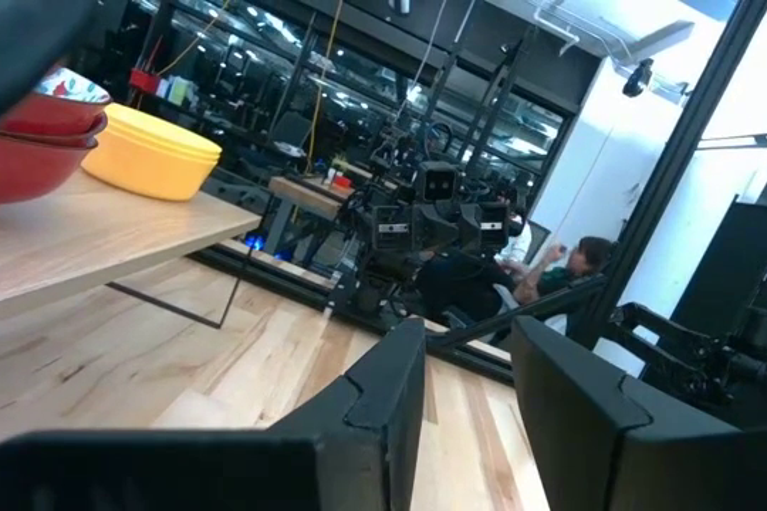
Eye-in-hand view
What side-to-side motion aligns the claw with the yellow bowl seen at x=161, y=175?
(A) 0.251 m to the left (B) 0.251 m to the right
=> (A) 0.251 m to the left
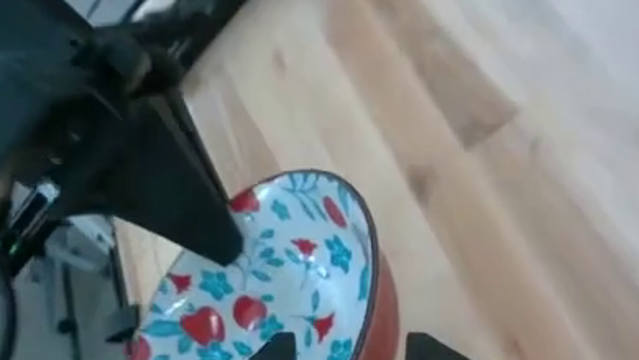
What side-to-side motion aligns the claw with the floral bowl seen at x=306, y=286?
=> 0.008 m to the left.
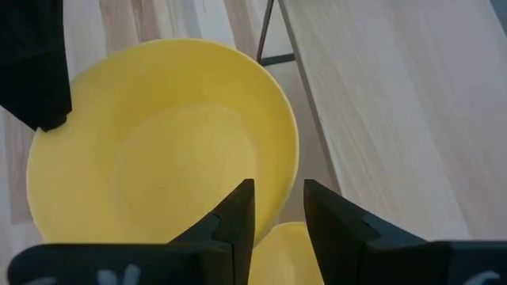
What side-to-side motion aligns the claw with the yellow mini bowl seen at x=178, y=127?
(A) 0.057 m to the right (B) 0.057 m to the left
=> (B) 0.057 m to the left
